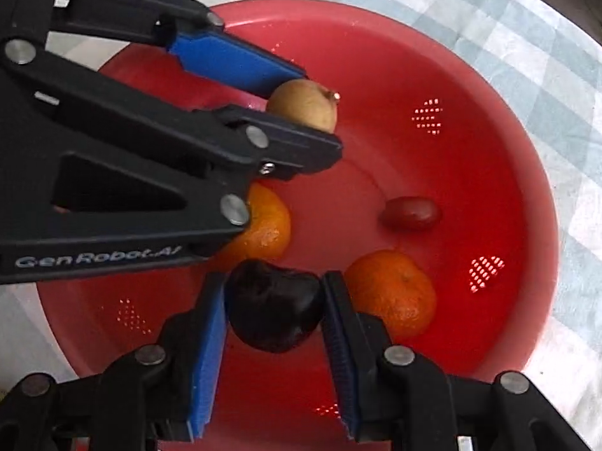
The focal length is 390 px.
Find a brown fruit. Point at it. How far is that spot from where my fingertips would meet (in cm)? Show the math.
Where the fingertips would meet: at (275, 291), depth ≈ 12.9 cm
Brown fruit: at (307, 102), depth ≈ 13.6 cm
Forward = object depth - fingertip depth = 13.6 - 12.9 = 0.7 cm
Right of the fingertips ≈ 1.2 cm
Down from the fingertips ≈ -6.6 cm
Straight-line distance = sqrt(forward^2 + right^2 + down^2) = sqrt(0.7^2 + 1.2^2 + (-6.6)^2) = 6.7 cm
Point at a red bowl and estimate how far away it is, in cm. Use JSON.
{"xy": [420, 123], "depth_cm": 17.9}
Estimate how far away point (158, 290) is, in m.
0.145
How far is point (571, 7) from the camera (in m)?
1.145
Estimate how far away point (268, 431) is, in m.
0.095
